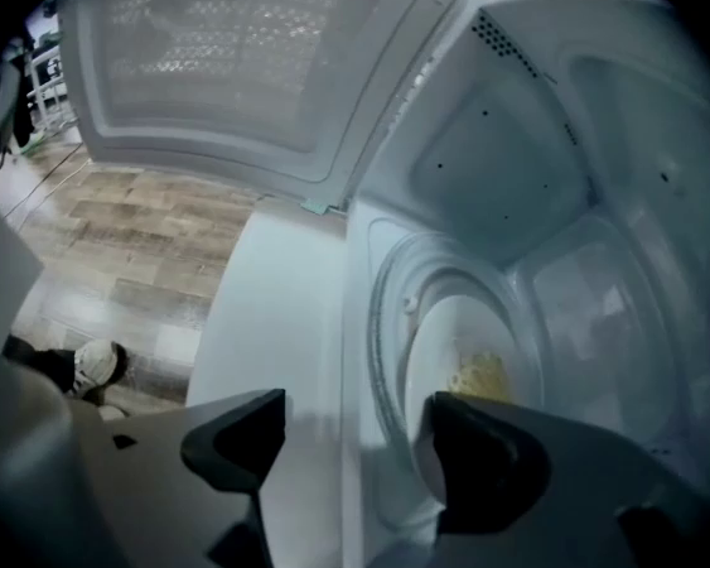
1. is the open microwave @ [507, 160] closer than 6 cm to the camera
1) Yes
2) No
2
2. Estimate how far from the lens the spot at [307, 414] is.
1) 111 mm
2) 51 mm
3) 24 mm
1
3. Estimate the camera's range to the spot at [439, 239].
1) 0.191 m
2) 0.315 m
1
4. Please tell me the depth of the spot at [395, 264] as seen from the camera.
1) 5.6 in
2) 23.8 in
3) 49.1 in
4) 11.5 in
1
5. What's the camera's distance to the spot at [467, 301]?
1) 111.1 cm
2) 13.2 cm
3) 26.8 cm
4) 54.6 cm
2
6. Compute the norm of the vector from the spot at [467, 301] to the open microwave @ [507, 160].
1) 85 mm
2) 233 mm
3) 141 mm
3
